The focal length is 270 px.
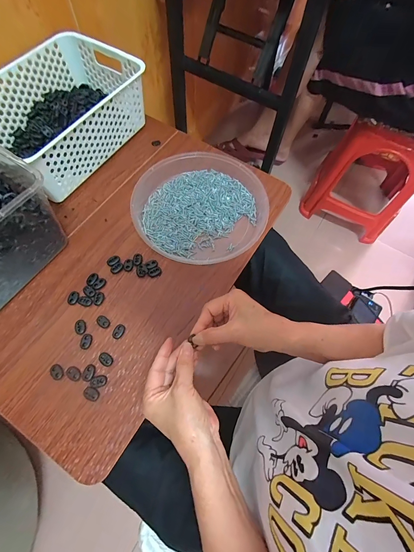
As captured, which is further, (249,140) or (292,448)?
(249,140)

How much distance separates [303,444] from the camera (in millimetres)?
268

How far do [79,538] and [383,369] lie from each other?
3.034ft

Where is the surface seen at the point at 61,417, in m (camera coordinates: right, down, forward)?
(-0.195, 0.189, 0.357)

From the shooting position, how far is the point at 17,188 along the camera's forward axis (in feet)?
1.423

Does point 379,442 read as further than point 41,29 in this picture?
No

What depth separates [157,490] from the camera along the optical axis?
36.8cm

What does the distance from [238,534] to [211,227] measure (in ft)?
1.325

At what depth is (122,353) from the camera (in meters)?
0.397

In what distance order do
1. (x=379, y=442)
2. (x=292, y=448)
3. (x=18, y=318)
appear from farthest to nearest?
1. (x=18, y=318)
2. (x=292, y=448)
3. (x=379, y=442)

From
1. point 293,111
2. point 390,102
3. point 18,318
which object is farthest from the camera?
point 293,111

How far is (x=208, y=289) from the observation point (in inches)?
17.16

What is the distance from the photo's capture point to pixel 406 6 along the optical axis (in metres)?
0.629

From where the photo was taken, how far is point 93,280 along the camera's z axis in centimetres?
43.0

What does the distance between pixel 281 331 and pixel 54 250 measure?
0.372 meters

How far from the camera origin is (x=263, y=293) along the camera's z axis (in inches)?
19.06

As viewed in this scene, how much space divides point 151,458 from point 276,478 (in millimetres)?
200

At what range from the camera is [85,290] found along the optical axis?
42.4cm

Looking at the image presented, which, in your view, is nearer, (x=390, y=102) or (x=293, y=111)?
(x=390, y=102)

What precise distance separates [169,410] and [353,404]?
18.9cm

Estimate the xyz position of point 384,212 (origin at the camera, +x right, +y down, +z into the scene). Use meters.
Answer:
(0.681, -0.245, 1.024)

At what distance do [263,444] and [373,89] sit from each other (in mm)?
908

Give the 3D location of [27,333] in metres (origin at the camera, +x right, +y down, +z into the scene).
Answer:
(-0.271, 0.087, 0.402)
